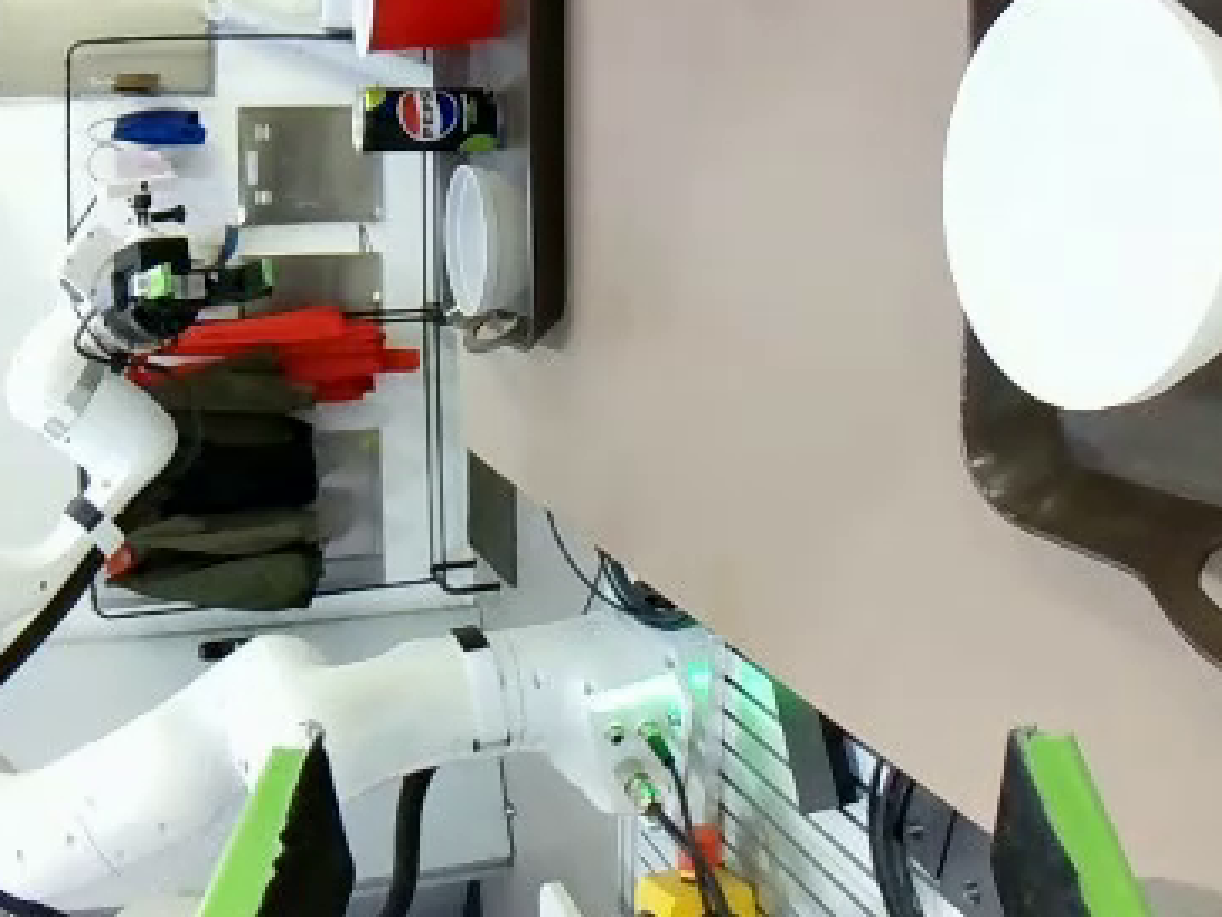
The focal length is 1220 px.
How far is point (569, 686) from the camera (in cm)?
101.3
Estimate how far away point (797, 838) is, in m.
0.880
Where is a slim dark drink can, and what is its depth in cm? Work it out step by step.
Pixel: (391, 122)
Endpoints: (354, 119), (498, 119)
Size in the image = 498 - 354 = 144 px
Actual size ≈ 11.7 cm
Distance from the camera = focal length · actual size / size in the image = 1220 · 11.7 / 144 = 99.1 cm
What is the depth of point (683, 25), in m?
0.640
